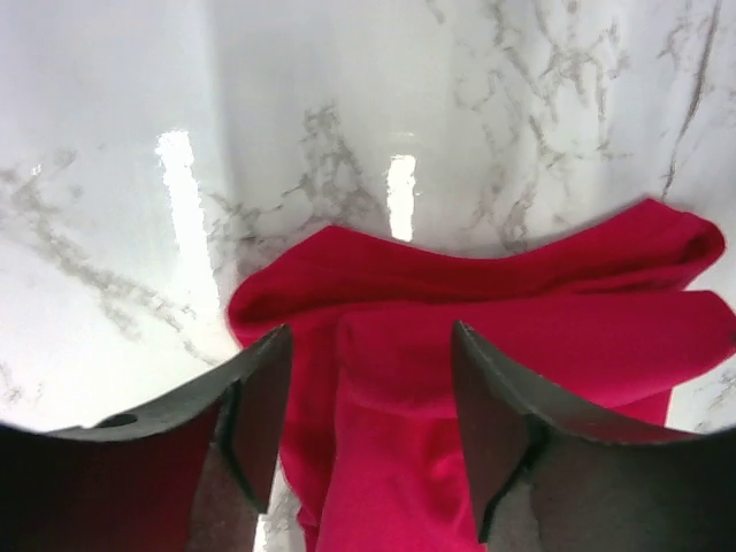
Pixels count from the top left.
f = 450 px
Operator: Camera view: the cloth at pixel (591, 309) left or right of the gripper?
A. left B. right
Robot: B
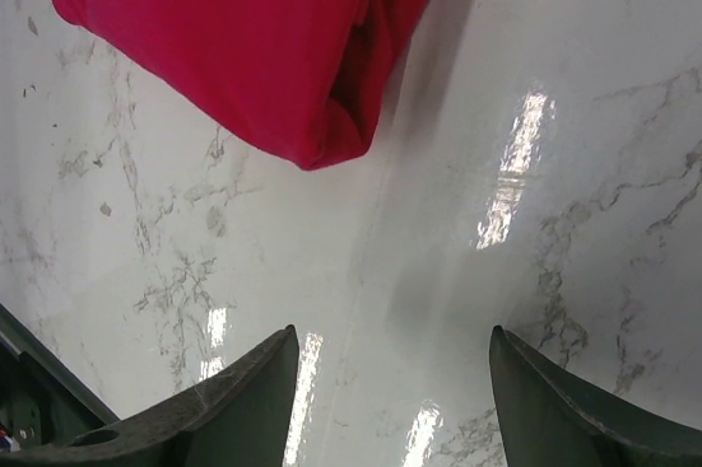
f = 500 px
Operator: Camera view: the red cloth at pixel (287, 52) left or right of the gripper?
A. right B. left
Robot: B
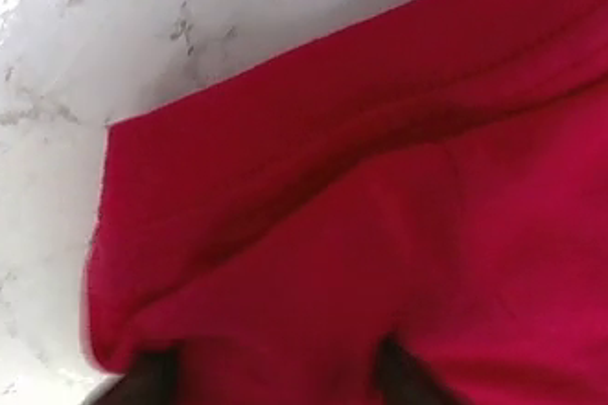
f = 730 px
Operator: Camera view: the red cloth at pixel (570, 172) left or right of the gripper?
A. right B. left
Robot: A
